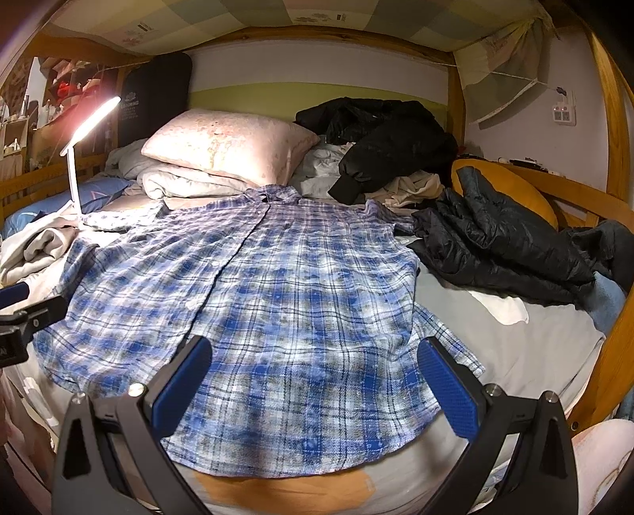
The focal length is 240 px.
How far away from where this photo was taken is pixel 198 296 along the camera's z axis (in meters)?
0.27

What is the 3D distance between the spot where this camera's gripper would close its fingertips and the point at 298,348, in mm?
79

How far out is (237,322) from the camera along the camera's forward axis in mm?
233

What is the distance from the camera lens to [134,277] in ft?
0.96

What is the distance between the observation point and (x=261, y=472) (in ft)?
0.37

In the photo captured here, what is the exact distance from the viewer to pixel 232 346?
20.6cm

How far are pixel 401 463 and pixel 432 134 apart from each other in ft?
3.51

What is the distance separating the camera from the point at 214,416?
138 mm

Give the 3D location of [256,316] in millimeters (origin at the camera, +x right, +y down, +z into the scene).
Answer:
(-59, 49, 242)

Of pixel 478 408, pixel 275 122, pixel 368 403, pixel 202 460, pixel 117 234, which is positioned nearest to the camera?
pixel 478 408

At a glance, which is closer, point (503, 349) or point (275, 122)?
point (503, 349)

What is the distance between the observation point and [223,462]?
0.370 ft

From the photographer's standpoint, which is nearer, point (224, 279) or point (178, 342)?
point (178, 342)

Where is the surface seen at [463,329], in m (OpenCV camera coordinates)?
(0.156, 0.064, 0.215)

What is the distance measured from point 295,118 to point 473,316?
46.78 inches

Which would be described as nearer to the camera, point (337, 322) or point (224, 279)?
point (337, 322)

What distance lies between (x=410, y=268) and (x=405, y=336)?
0.352 feet

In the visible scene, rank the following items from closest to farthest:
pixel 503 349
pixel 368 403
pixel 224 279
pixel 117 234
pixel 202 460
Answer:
pixel 202 460, pixel 368 403, pixel 503 349, pixel 224 279, pixel 117 234

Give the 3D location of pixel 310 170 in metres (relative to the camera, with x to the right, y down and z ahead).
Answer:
(-0.016, -0.388, 0.913)

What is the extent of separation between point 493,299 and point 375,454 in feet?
0.80

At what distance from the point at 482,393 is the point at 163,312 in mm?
290

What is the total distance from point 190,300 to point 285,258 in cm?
15.5

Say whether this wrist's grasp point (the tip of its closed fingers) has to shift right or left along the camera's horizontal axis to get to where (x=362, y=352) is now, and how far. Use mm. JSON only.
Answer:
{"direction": "right", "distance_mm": 38}

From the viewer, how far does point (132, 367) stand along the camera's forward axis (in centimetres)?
15.5

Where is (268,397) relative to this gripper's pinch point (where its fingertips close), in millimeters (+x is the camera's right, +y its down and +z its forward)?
(-33, 55, 24)

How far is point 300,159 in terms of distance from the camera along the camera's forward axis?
0.91 m

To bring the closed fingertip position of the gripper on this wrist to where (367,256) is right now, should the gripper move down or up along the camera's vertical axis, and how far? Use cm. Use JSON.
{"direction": "up", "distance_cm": 5.5}
